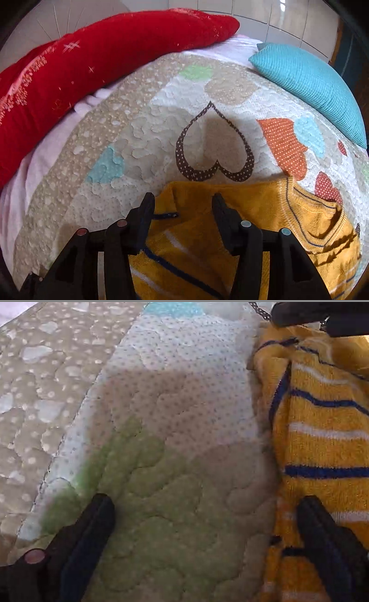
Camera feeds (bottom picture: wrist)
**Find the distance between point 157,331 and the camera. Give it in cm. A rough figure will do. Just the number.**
18

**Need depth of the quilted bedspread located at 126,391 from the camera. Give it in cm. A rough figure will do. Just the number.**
14

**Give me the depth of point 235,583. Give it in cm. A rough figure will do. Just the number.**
10

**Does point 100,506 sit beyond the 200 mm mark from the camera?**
No

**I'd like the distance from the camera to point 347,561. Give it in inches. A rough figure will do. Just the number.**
3

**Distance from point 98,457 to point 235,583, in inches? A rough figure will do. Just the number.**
3

